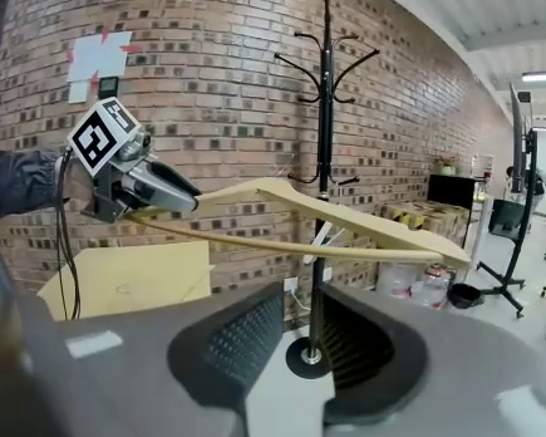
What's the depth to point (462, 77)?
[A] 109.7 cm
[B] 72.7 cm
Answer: A
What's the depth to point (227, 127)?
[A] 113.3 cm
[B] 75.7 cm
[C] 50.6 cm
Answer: B
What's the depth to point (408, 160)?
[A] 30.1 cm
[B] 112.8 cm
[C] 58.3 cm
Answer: B
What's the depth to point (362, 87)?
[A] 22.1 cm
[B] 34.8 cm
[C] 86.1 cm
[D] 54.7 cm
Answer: C
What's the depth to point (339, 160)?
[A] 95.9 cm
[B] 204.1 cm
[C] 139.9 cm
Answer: A
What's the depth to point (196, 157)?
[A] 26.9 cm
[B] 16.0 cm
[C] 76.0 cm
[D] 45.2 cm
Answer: C
